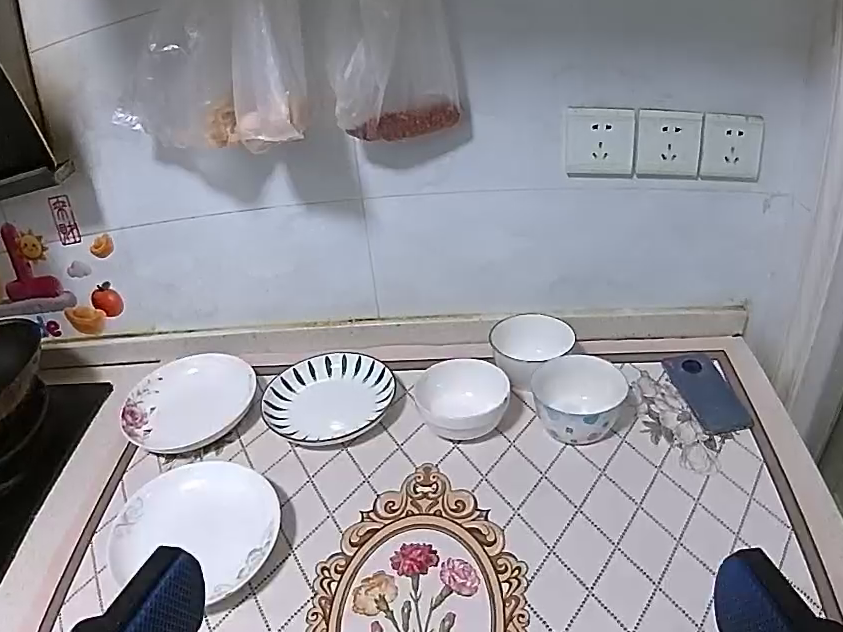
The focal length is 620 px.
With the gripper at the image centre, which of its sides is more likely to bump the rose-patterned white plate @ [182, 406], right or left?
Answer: left
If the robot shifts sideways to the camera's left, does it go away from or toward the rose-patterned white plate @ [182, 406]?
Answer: toward
